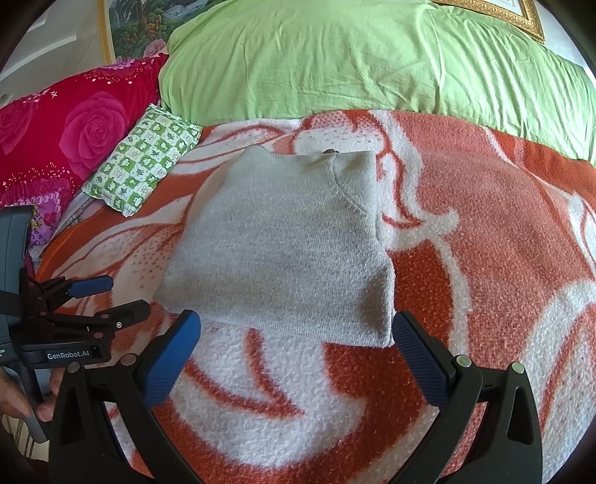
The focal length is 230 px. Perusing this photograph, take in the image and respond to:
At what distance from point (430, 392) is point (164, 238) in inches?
15.86

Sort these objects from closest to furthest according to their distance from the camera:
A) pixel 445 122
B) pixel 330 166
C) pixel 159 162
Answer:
pixel 330 166, pixel 445 122, pixel 159 162

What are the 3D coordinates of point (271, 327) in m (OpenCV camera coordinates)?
(-0.019, 0.065, 0.170)

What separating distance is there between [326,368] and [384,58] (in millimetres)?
517

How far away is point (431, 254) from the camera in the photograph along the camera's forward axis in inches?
8.95

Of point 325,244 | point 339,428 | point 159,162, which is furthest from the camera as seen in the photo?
point 159,162

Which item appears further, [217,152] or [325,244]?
[217,152]

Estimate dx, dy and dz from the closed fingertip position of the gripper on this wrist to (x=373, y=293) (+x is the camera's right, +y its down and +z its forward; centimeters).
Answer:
(5.8, 0.1, 3.5)

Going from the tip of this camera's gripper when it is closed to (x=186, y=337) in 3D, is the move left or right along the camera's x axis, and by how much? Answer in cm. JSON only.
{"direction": "left", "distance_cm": 5.3}

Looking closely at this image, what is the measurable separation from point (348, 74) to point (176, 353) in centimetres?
52.5

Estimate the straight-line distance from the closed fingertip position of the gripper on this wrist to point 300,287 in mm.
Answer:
58

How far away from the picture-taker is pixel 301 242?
196 millimetres

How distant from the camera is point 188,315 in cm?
10.2

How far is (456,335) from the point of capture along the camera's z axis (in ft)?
0.48

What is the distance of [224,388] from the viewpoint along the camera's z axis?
0.523ft

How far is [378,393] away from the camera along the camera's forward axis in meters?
0.14

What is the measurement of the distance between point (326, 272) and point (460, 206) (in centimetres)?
24.2

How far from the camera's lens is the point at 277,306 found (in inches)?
6.85

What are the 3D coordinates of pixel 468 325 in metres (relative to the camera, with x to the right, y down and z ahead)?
(0.150, 0.070, 0.148)

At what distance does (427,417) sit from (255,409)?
5.17 inches

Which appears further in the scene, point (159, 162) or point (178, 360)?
point (159, 162)

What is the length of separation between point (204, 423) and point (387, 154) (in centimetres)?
46.3

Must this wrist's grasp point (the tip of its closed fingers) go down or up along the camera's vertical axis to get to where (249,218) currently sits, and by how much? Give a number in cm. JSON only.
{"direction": "up", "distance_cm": 6.3}

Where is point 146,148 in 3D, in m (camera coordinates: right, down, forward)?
(-0.417, -0.268, 0.498)

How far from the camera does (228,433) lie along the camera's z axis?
0.418 feet

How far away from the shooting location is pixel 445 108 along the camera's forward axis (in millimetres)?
335

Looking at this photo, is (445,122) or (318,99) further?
(318,99)
